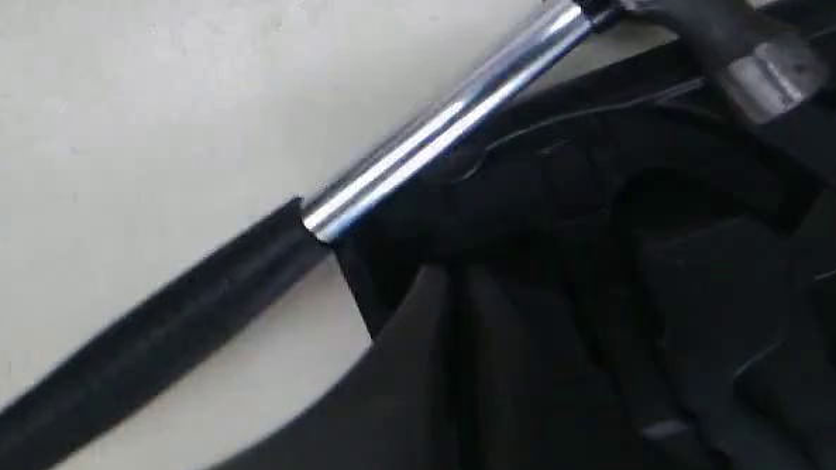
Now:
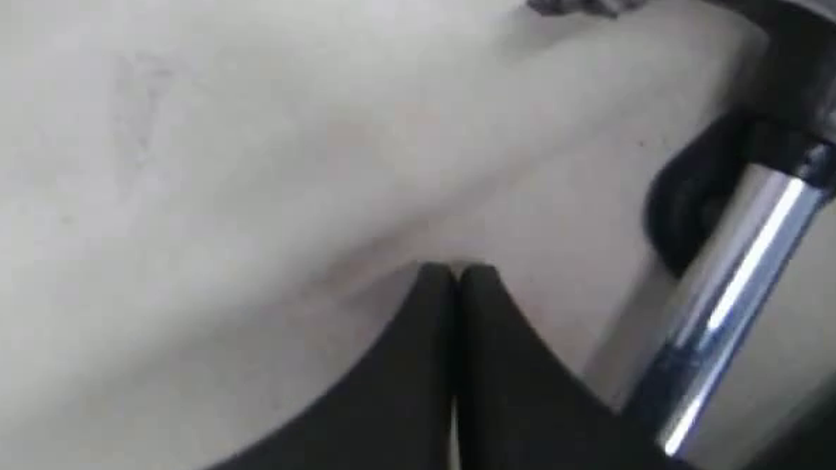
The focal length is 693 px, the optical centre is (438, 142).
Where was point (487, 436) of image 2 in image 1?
on the gripper
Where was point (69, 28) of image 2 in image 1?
out of view
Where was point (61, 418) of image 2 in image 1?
out of view
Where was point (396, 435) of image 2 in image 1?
on the gripper
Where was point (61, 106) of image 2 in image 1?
out of view
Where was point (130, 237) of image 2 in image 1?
out of view
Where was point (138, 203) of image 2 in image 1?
out of view
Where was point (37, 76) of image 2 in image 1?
out of view
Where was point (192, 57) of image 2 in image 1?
out of view
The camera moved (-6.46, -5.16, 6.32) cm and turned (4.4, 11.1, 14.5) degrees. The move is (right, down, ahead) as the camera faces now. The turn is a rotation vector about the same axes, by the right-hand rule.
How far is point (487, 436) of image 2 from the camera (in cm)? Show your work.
Same point in image 1: it moves with the camera, so can't triangulate
Depth by eye ≈ 7.0 cm
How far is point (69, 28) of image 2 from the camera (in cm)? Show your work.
Same point in image 1: out of view, so can't triangulate
Depth by eye ≈ 11.9 cm
